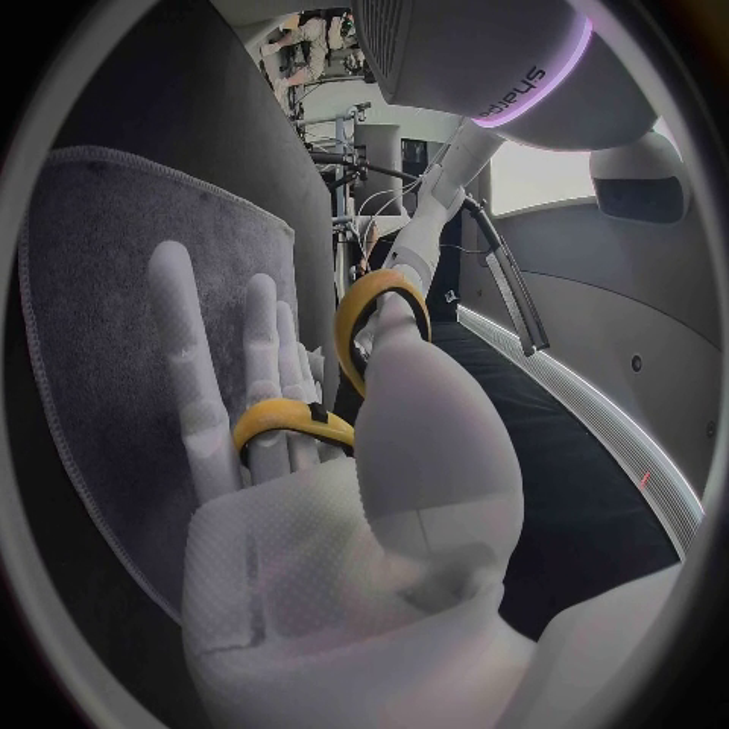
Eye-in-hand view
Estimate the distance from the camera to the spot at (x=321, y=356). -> roughly 481 mm
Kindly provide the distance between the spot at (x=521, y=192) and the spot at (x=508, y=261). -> roughly 1371 mm
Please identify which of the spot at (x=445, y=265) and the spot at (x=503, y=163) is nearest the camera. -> the spot at (x=503, y=163)
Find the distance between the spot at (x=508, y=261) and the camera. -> roughly 603 mm
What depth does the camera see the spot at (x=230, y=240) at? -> roughly 152 mm
